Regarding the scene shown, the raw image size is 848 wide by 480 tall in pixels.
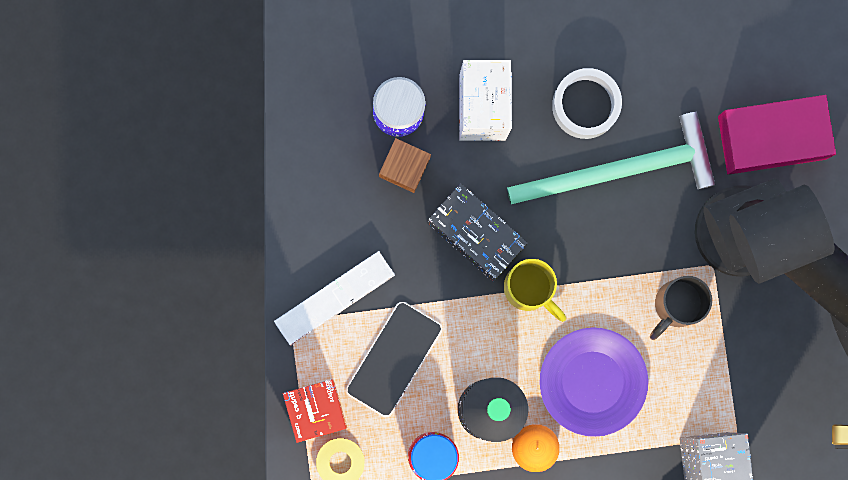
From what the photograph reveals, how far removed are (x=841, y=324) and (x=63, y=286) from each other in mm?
1488

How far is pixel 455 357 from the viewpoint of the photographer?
12.034 feet

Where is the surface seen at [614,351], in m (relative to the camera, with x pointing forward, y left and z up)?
(3.665, -0.276, -0.161)

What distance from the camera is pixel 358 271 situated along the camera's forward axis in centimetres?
363.9

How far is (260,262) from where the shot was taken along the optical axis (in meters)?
4.43

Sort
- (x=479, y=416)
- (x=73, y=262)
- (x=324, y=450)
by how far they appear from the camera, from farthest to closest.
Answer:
(x=73, y=262), (x=324, y=450), (x=479, y=416)

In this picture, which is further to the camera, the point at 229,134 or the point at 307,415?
the point at 229,134

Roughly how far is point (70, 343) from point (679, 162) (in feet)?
4.15

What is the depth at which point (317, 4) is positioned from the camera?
370.0cm

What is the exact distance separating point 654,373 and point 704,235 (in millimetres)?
213

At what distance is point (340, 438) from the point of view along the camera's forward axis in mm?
3643

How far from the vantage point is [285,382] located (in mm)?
3662

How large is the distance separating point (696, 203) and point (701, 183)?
0.120 feet

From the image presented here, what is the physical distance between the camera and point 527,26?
12.156 ft

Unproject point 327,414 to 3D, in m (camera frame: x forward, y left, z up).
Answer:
(3.460, 0.132, -0.239)

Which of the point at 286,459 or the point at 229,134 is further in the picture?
the point at 229,134

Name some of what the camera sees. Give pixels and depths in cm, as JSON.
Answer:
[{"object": "hammer", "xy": [628, 167], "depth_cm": 366.9}]

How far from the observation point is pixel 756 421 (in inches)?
144.65
